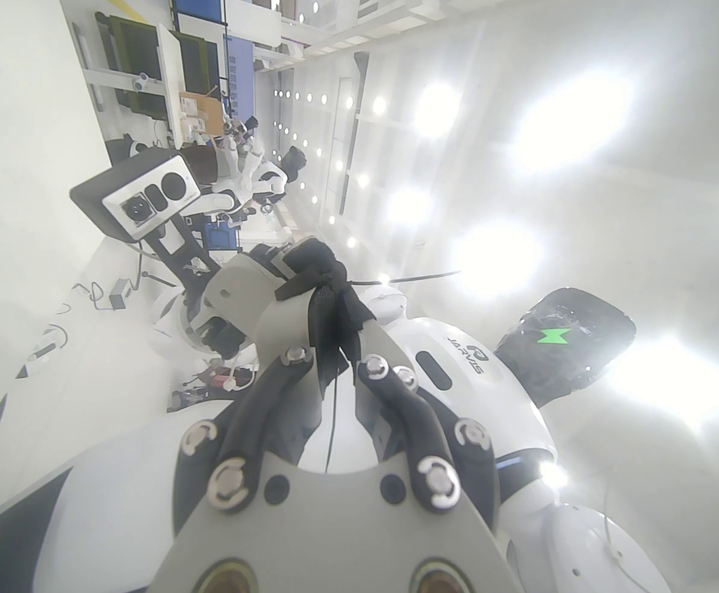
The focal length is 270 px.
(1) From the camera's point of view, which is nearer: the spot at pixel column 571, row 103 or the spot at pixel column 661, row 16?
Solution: The spot at pixel column 661, row 16
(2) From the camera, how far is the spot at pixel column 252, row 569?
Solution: 0.05 metres
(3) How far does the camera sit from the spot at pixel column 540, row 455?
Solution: 0.36 metres
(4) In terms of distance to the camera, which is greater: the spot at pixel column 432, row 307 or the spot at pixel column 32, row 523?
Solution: The spot at pixel column 432, row 307
